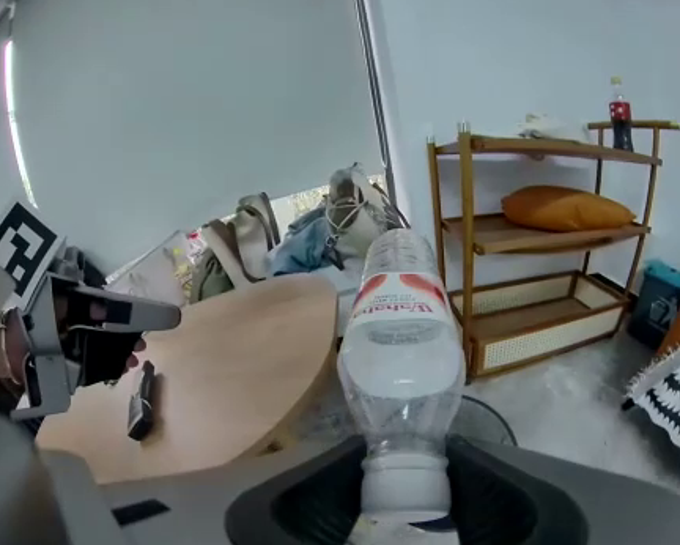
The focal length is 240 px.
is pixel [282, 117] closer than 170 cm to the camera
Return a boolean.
True
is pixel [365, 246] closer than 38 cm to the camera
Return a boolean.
False
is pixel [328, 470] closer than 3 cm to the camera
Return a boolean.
False
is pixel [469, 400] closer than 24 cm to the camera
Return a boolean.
False
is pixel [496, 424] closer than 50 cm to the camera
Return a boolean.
True
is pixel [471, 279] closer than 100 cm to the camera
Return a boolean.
True
